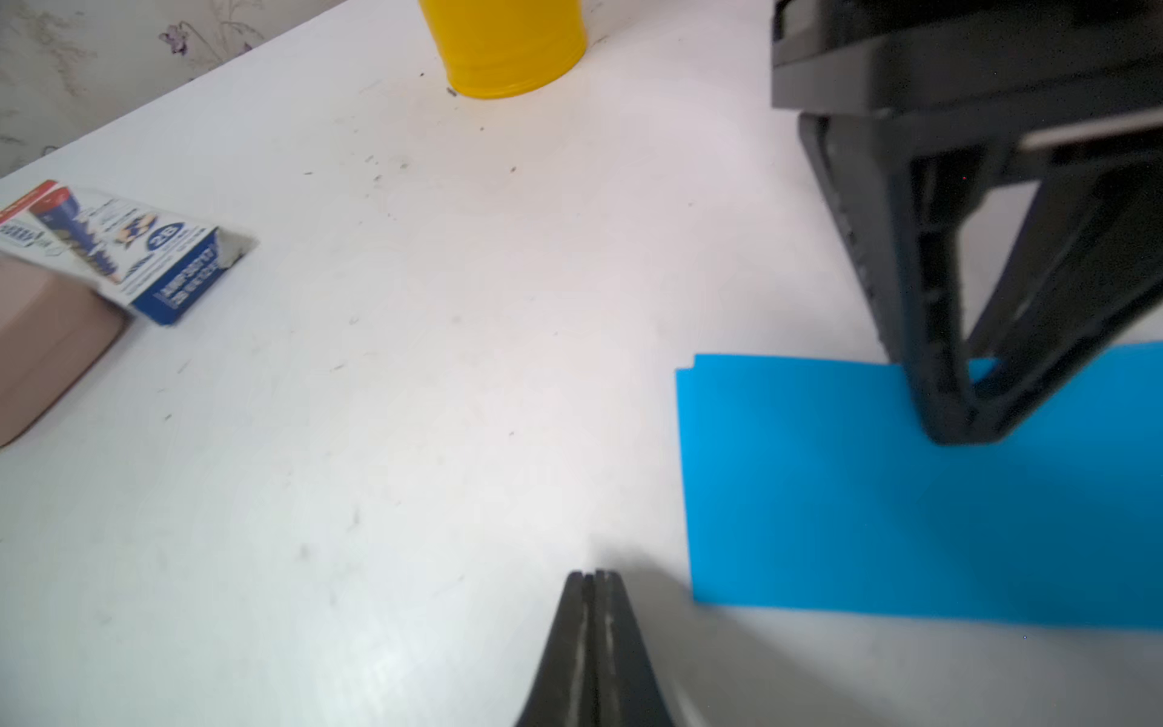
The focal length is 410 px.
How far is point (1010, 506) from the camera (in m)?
0.095
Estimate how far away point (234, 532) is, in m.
0.127
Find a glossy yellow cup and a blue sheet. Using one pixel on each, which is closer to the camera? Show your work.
Glossy yellow cup: pixel (510, 43), depth ≈ 21.7 cm
Blue sheet: pixel (842, 516), depth ≈ 10.0 cm
Compare the depths: 10.0 < 21.7
Closer to the camera: blue sheet
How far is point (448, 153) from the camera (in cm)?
21.6
